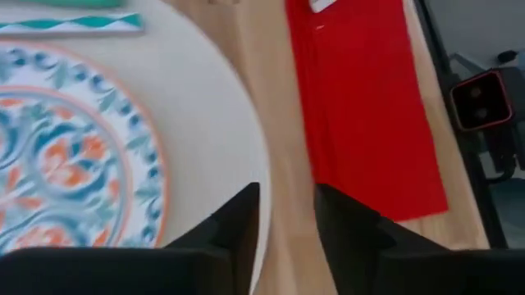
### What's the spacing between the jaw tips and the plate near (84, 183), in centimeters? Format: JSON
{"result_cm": 14.7}

